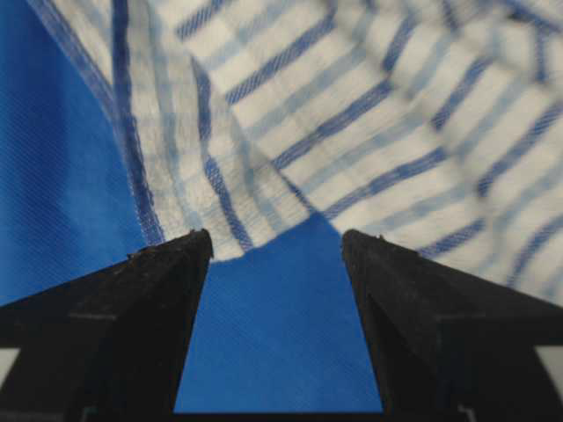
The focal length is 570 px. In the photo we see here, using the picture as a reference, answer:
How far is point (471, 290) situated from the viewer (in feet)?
0.313

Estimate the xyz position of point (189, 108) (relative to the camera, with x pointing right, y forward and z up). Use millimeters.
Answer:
(-34, 217, 42)

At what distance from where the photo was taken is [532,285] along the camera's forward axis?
0.726ft

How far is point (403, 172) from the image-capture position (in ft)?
0.690

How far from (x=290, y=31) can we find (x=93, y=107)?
0.079 meters

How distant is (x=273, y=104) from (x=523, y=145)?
0.313 feet

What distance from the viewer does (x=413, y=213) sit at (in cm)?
21.1

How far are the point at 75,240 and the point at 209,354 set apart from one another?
6.8 centimetres

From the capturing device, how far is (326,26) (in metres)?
0.206

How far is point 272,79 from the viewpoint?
0.682 ft

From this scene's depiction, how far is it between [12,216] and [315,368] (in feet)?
0.427

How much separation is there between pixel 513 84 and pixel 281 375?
0.141m

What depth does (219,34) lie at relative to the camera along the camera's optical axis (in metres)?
0.208

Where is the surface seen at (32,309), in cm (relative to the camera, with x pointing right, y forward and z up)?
(-3.8, 8.9, -1.4)

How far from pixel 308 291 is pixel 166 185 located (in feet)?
0.223

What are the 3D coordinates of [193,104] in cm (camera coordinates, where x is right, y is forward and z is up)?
(-3.2, 21.7, 4.4)

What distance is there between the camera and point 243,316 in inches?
8.76

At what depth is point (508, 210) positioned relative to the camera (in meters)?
0.218
